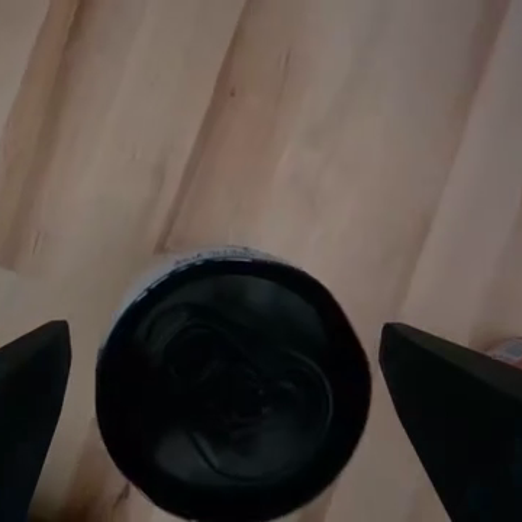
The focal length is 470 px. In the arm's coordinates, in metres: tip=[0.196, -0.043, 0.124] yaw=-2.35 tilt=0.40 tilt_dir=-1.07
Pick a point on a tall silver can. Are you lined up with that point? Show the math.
Tall silver can: pixel (232, 380)
Where the gripper would land: (236, 347)
Gap right in the image ≈ -0.004 m
Gap up in the image ≈ -0.004 m
Image right, in the arm's axes = (cos(yaw), sin(yaw)) = (cos(-2.35), sin(-2.35)) = (-0.703, -0.711)
Image up, in the arm's axes = (-sin(yaw), cos(yaw)) = (0.711, -0.703)
Move = gap right × image right + gap up × image up = -0.004 × (-0.703, -0.711) + (-0.004) × (0.711, -0.703) = (0.000, 0.006) m
Goal = tip + move = (0.196, -0.043) + (0.000, 0.006) = (0.196, -0.037) m
Distance to move = √(0.000² + 0.006²) = 0.006 m
Lined up (within 0.02 m)? 0.006 < 0.02, so yes
